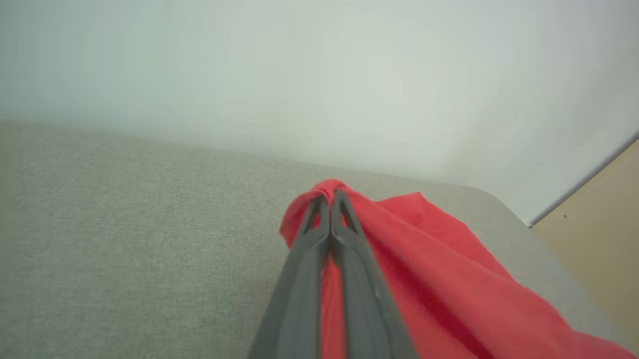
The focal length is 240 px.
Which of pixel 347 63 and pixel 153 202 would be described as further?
pixel 347 63

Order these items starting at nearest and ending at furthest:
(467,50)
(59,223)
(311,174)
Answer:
(59,223)
(311,174)
(467,50)

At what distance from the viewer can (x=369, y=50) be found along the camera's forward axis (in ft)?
1.54

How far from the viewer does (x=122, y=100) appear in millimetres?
416

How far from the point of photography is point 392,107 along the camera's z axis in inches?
22.23

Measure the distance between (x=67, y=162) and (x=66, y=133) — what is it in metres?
0.07

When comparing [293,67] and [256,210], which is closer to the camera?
[256,210]

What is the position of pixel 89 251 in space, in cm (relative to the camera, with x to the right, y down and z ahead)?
(-18.1, 4.8, 18.0)

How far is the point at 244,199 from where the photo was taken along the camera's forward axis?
0.28 meters

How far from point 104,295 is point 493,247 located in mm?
499

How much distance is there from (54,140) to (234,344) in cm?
29.7

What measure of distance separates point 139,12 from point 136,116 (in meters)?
0.17

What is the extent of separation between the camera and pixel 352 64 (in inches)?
18.86

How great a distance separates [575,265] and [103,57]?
1.71m

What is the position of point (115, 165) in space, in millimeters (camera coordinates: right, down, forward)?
(-223, -26, 253)

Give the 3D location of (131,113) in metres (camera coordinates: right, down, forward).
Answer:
(-0.350, -0.142, 0.434)

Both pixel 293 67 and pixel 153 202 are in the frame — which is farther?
pixel 293 67

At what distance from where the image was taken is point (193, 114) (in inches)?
18.28

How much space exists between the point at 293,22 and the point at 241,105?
17.7 centimetres

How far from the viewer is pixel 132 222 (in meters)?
0.21

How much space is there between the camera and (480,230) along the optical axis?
1.398 feet

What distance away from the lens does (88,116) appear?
0.42m

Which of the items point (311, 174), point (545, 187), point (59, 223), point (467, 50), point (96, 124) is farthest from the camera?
point (545, 187)
